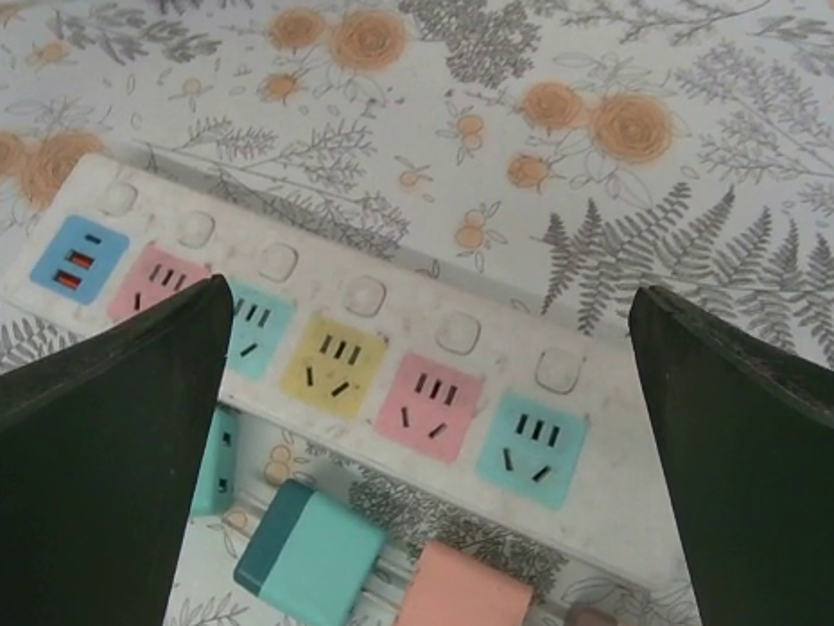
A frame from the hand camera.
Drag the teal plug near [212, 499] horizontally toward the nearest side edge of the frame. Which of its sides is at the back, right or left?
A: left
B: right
B
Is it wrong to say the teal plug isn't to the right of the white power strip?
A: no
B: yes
A
